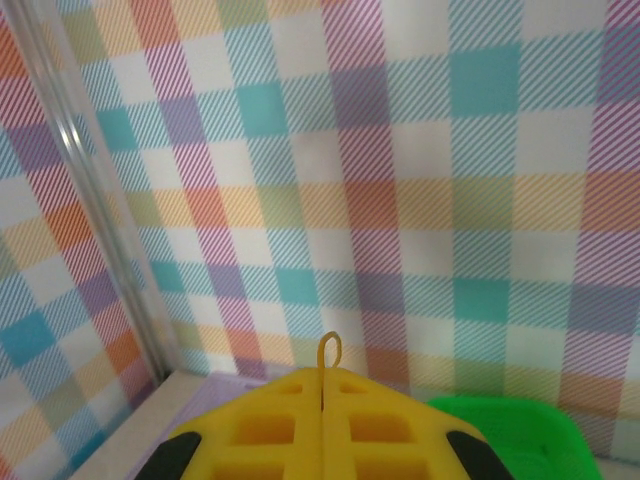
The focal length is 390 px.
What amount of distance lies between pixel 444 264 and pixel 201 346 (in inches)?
26.05

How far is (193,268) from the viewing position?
2.958 feet

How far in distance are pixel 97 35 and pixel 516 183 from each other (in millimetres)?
784

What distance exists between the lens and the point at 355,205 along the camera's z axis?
2.237 ft

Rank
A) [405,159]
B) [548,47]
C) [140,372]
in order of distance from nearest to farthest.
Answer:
[548,47], [405,159], [140,372]

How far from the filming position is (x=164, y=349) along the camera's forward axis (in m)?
1.079

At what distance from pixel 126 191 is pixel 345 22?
599 mm

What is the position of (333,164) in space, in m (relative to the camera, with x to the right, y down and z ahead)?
(0.031, -0.130, 0.665)

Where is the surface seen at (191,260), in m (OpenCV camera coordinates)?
(-0.281, 0.043, 0.892)

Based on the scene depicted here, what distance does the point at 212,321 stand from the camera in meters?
0.953

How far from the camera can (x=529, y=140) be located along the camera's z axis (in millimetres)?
541

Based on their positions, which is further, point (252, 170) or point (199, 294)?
point (199, 294)

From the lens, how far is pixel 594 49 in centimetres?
47.5

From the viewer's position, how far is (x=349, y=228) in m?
0.706

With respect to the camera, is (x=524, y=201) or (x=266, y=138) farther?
(x=266, y=138)

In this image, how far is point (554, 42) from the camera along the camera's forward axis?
19.15 inches

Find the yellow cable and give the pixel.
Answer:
[329,350]

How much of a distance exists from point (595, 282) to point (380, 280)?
333 mm
